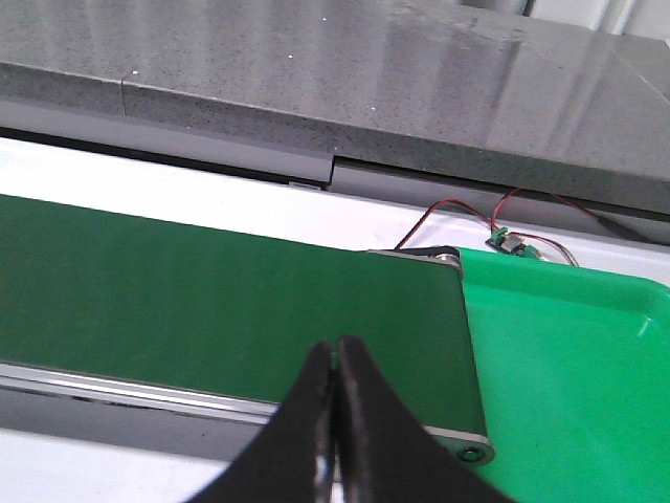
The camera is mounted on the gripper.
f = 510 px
viewer distance to the spot at (260, 205) ... 55 cm
the spot at (461, 411) observed depth ... 31 cm
camera-to-green tray at (565, 357) distance ... 44 cm
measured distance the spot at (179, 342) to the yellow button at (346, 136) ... Not visible
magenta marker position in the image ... Magenta marker not visible
